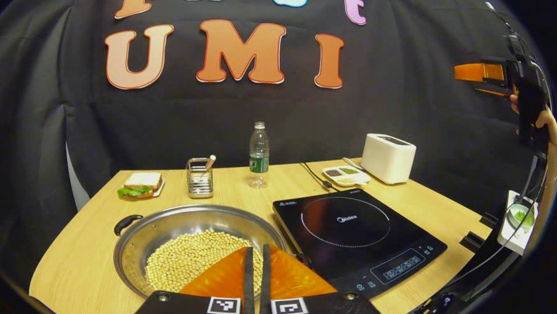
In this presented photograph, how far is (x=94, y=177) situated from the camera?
682mm

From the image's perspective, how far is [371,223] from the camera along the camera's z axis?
15.64 inches

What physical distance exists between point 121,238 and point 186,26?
85.9 centimetres

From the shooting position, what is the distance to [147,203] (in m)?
0.49

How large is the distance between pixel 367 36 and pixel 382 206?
1022mm

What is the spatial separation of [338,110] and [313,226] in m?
0.76

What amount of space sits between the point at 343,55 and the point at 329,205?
0.85 meters

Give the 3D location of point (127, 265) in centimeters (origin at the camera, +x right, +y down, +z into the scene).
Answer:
(-22.4, 19.9, 20.5)

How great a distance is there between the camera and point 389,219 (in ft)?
1.33

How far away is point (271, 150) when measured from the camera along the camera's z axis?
0.95 m

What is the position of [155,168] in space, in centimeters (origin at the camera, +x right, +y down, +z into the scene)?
(-56.4, 6.9, 82.0)

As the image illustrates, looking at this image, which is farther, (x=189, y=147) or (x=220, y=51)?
(x=189, y=147)

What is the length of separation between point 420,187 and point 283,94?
747 mm

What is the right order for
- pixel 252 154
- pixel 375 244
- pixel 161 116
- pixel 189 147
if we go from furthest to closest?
pixel 189 147 > pixel 161 116 > pixel 252 154 > pixel 375 244

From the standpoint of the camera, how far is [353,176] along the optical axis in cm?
75.2

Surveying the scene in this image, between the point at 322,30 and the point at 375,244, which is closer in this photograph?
the point at 375,244

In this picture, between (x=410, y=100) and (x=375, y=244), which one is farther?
(x=410, y=100)

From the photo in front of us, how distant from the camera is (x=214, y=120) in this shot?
0.82m

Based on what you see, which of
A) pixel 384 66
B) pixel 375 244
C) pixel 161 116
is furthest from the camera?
pixel 384 66

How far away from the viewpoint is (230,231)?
15.23 inches

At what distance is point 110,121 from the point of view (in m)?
0.67

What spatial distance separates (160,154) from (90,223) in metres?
0.53

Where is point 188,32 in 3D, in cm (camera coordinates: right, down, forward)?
(-34.9, -57.4, 62.3)
